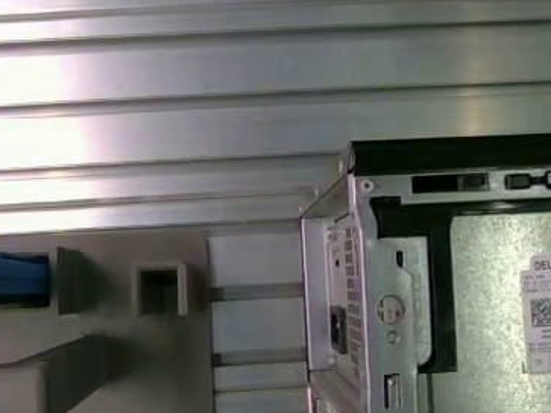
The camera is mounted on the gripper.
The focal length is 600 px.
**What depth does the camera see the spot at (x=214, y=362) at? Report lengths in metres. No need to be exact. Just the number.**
0.36

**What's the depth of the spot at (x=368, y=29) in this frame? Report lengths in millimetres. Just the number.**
389

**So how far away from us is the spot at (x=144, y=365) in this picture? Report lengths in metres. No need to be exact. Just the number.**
0.35

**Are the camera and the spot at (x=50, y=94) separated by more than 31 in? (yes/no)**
no

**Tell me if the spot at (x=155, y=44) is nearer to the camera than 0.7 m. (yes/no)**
yes

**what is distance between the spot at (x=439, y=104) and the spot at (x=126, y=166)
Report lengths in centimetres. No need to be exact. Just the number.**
20

